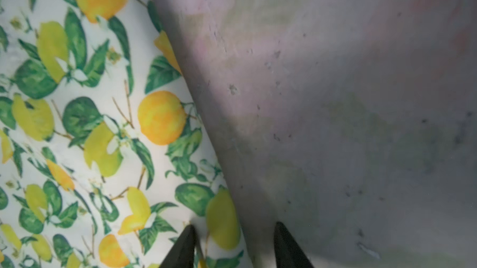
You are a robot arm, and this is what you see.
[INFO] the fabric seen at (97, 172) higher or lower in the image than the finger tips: Higher.
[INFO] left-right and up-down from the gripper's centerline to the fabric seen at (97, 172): Left by 8 centimeters and up by 2 centimeters.
